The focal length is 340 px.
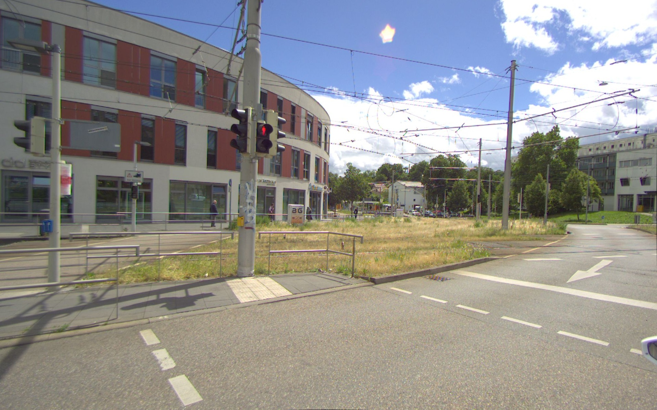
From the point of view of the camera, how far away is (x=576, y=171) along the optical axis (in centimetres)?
7242

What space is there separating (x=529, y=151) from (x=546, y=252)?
262 ft

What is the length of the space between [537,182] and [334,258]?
72245 mm

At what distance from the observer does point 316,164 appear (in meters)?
38.8

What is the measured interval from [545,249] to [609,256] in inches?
77.0

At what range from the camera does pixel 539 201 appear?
222 ft

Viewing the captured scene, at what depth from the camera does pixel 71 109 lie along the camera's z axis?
62.3 feet

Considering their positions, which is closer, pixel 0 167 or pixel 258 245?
pixel 258 245

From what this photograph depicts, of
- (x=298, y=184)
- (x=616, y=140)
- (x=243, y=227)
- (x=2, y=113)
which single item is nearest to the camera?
(x=243, y=227)

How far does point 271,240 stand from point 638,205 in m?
82.5

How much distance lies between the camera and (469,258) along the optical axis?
911 centimetres

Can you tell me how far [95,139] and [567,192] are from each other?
235 feet

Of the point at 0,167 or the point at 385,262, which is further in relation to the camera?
the point at 0,167

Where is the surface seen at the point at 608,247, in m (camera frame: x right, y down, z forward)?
(11.00, 1.51, 13.35)

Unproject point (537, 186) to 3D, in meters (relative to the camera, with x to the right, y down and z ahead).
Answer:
(41.23, -4.15, 67.31)

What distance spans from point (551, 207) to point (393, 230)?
6870cm

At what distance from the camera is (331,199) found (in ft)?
199

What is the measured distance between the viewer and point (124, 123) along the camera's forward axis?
2057 cm

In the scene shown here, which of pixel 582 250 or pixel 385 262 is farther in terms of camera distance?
pixel 582 250

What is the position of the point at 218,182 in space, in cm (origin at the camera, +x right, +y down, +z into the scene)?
(-843, -180, 2518)

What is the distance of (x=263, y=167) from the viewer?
2873 cm

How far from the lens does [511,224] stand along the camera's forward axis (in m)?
22.2

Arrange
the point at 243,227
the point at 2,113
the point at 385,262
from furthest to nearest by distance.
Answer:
1. the point at 2,113
2. the point at 385,262
3. the point at 243,227
